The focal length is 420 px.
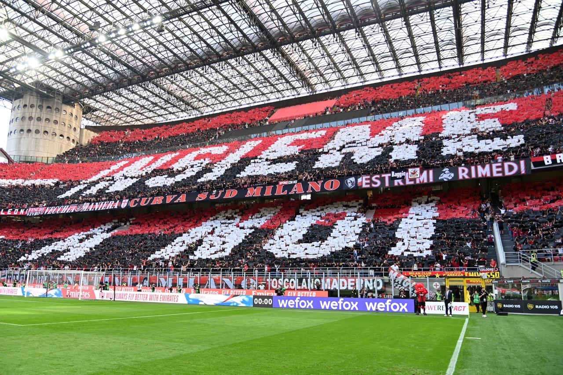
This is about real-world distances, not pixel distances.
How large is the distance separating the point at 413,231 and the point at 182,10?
30.4 metres

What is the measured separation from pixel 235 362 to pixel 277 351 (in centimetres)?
173

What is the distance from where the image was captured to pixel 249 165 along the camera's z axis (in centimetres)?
5106

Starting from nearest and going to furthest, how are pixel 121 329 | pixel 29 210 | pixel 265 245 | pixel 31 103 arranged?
pixel 121 329
pixel 265 245
pixel 29 210
pixel 31 103

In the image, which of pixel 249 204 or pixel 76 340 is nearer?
pixel 76 340

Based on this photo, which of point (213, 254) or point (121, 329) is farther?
point (213, 254)

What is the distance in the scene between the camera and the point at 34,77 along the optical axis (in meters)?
60.1

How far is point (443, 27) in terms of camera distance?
4619 cm

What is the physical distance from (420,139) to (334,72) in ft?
62.5

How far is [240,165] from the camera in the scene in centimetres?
5169

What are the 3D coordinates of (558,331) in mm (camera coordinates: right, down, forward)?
(9551, 4961, 14602)

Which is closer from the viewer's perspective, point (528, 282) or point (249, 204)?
point (528, 282)

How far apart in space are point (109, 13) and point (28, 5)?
7.65 meters

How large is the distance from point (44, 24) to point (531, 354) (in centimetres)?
5093

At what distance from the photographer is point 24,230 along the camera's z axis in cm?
5634

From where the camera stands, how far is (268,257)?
1419 inches

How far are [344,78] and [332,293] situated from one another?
3921 cm

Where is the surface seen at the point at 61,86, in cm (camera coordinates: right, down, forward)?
(-3319, -1525, 6381)

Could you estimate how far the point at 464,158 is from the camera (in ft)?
121

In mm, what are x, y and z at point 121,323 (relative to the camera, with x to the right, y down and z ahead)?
(-5957, 5081, 15773)

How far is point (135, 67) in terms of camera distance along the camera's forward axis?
55906 millimetres

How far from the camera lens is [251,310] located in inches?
970

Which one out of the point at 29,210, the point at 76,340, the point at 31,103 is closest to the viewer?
the point at 76,340
